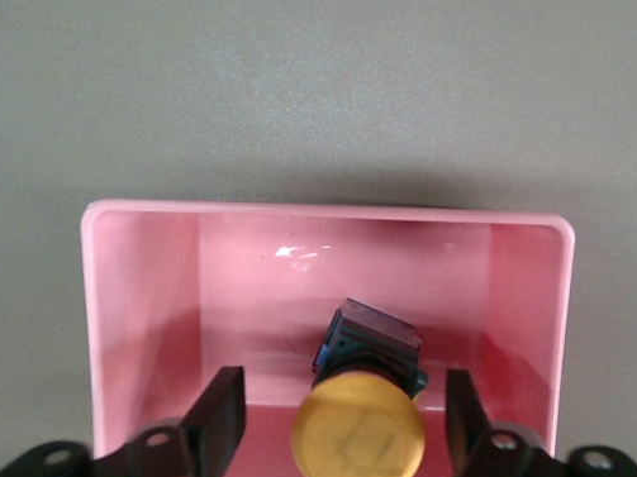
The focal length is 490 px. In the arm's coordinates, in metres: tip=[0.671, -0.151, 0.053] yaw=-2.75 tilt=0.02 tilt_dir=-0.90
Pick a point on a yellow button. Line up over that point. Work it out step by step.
Yellow button: at (359, 439)
Going straight down, the gripper lands at: (348, 392)
Error right in the image ≈ 0.005 m
Error up in the image ≈ -0.001 m
Image right, in the arm's axes = (cos(yaw), sin(yaw)) = (cos(-2.75), sin(-2.75)) = (-0.924, -0.382)
Image up, in the arm's axes = (-sin(yaw), cos(yaw)) = (0.382, -0.924)
Move = error right × image right + error up × image up = 0.005 × (-0.924, -0.382) + (-0.001) × (0.382, -0.924) = (-0.005, -0.001) m
Goal = tip + move = (0.671, -0.151) + (-0.005, -0.001) = (0.666, -0.152) m
Distance to move = √((-0.005)² + (-0.001)²) = 0.005 m
Lined up before the move (within 0.02 m)? 0.005 < 0.02, so yes
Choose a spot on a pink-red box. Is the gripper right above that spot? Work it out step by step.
Pink-red box: at (137, 289)
Going straight down, the gripper lands at: (348, 392)
Error right in the image ≈ -0.072 m
Error up in the image ≈ 0.035 m
Image right, in the arm's axes = (cos(yaw), sin(yaw)) = (cos(-2.75), sin(-2.75)) = (-0.924, -0.382)
Image up, in the arm's axes = (-sin(yaw), cos(yaw)) = (0.382, -0.924)
Move = error right × image right + error up × image up = -0.072 × (-0.924, -0.382) + 0.035 × (0.382, -0.924) = (0.080, -0.005) m
Goal = tip + move = (0.671, -0.151) + (0.080, -0.005) = (0.751, -0.156) m
Distance to move = √(0.080² + (-0.005)²) = 0.080 m
Lined up (within 0.02 m)? 0.080 ≥ 0.02, so no
